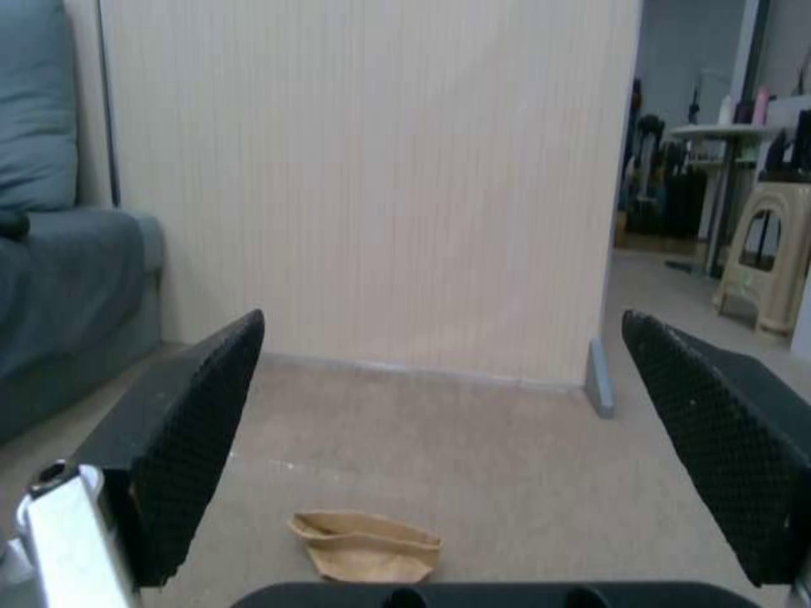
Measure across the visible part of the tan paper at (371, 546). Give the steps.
True size ~ 18.4 cm
Endpoints: (305, 545), (440, 549)
Apparent size = sqrt((440 - 305)**2 + (549 - 545)**2) = 135 px
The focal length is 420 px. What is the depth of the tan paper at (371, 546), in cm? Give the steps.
Depth = focal length * true size / apparent size = 420 * 18.4 / 135 = 57.2 cm
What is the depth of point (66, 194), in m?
0.990
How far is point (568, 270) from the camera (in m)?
1.054
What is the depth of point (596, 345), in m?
1.078
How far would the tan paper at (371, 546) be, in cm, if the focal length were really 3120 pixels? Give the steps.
Depth = focal length * true size / apparent size = 3120 * 18.4 / 135 = 425.2 cm
